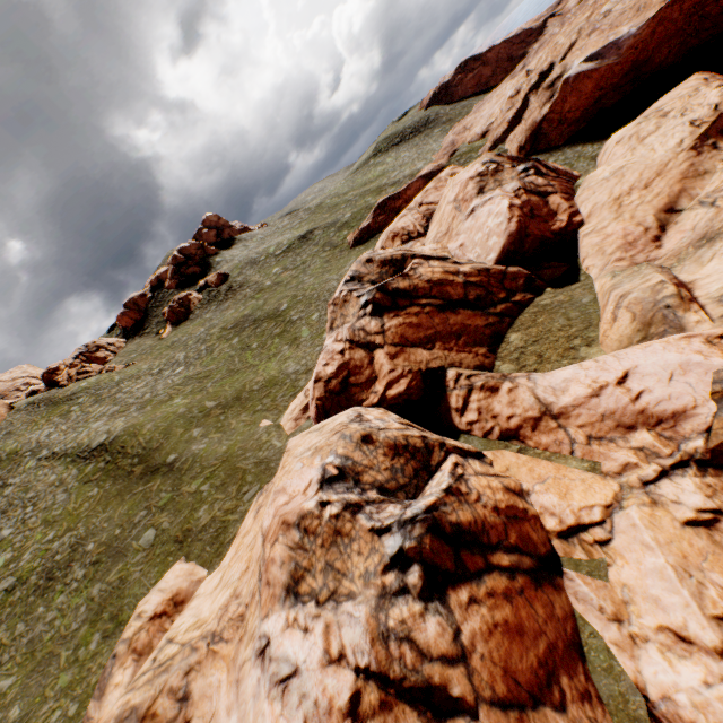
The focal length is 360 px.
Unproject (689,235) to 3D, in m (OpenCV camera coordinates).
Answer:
(17.77, -6.82, 19.58)

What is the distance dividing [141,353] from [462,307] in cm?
5059

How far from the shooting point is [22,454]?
38938 mm

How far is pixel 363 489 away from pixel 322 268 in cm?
3908

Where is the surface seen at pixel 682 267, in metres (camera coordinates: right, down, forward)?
(16.75, -4.92, 18.84)

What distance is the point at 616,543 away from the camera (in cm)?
1246

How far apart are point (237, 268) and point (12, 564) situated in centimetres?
4605

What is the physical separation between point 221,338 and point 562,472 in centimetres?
4107

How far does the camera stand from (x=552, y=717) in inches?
357

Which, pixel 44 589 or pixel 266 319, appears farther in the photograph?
pixel 266 319

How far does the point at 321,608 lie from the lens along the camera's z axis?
10602mm

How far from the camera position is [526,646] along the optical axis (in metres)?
10.1

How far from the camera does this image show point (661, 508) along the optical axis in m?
12.2

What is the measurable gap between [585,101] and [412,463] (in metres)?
42.7

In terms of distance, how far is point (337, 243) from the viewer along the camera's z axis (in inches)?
2062

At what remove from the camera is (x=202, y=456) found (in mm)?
27828

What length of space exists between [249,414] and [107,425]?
1807cm

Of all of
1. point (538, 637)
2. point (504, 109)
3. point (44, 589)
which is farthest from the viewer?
point (504, 109)

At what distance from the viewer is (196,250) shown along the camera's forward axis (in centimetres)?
6538

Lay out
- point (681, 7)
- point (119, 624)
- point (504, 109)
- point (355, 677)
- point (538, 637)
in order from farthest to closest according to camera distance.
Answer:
point (504, 109), point (681, 7), point (119, 624), point (538, 637), point (355, 677)

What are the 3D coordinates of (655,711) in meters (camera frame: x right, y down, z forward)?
(7.73, 9.19, 9.50)

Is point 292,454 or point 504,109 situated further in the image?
point 504,109

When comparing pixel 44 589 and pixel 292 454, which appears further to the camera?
pixel 44 589
